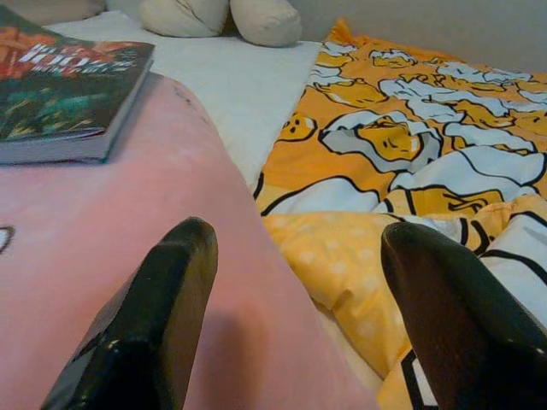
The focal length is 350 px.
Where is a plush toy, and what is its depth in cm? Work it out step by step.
Location: (265, 21)
Edges: (143, 23), (300, 23)
Size in the image = 300 - 143 = 157 px
Actual size ≈ 45.2 cm
Depth = focal length × actual size / size in the image = 350 × 45.2 / 157 = 100.8 cm
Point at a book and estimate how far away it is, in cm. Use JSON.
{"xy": [69, 90], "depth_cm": 23.2}
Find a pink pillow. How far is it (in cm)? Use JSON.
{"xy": [276, 349], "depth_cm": 16.7}
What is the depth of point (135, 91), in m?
0.241
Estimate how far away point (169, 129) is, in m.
0.257
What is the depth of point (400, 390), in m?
0.187
